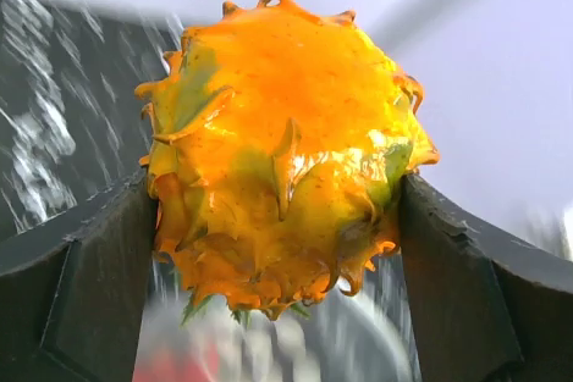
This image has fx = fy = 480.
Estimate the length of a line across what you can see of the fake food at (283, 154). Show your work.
Actual span ≈ 8.0 cm
Edges: (146, 178), (425, 131)
Span in the image = √((425 − 146)² + (178 − 131)²) = 283 px
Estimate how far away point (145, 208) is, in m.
0.127
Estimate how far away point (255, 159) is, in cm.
11.9
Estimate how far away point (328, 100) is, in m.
0.127
